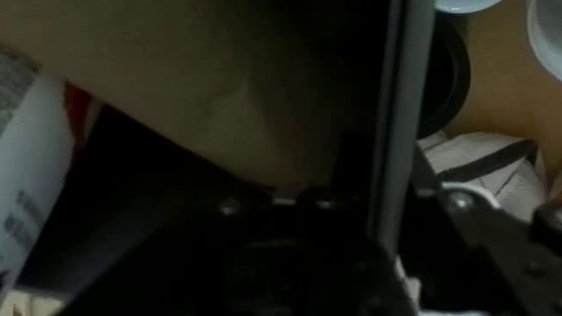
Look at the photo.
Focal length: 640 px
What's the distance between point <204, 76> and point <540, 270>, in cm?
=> 8cm
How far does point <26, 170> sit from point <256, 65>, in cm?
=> 6cm
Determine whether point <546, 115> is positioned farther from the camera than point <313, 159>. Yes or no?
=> yes
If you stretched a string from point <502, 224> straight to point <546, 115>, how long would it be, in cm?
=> 40cm
